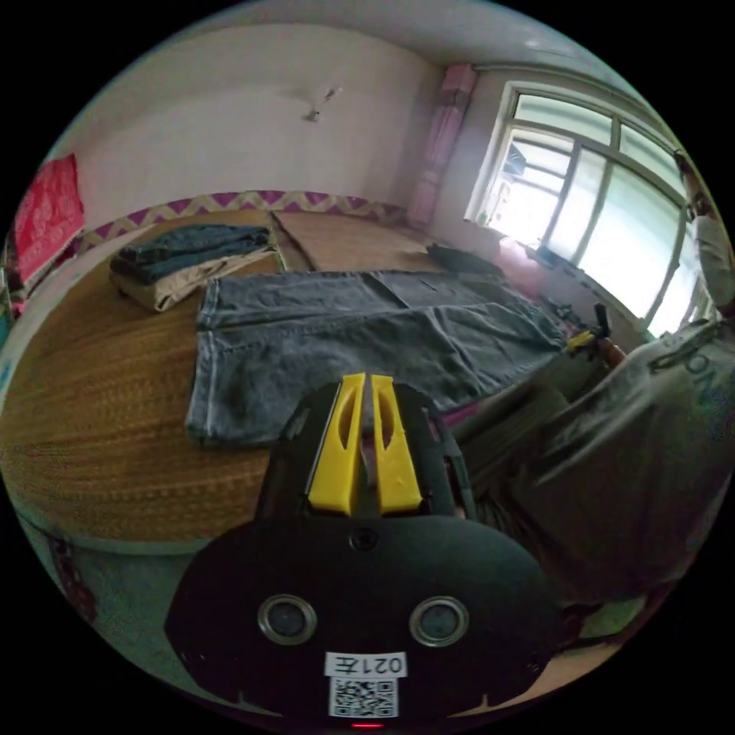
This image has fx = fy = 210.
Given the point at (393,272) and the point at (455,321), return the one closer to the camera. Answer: point at (455,321)
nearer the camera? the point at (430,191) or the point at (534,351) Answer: point at (534,351)
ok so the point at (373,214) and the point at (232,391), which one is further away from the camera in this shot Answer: point at (373,214)
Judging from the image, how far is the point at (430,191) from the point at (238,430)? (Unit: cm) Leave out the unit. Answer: 258.1
